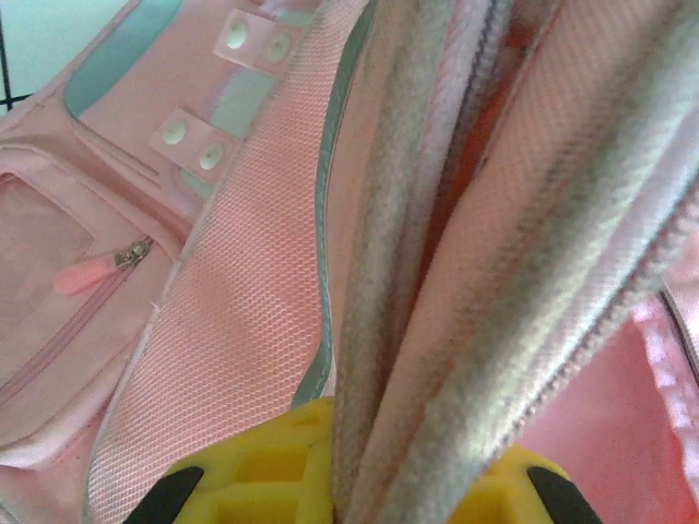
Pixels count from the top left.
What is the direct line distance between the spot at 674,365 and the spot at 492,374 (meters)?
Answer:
~0.164 m.
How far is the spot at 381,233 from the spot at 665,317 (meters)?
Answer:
~0.166 m.
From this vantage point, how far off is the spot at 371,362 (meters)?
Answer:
~0.061 m.
